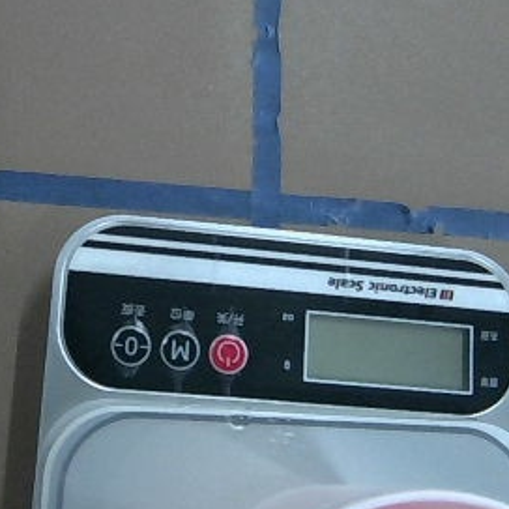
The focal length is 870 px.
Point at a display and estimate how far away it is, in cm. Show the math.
Pixel: (349, 349)
Endpoints: (306, 346), (470, 357)
Apparent span = sqrt((470 - 306)**2 + (357 - 346)**2) = 164 px
True span ~ 5.3 cm
Distance = focal length * true span / apparent span = 870 * 5.3 / 164 = 28.1 cm
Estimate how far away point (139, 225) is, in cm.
26.1
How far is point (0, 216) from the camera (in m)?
0.27
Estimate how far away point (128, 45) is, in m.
0.29
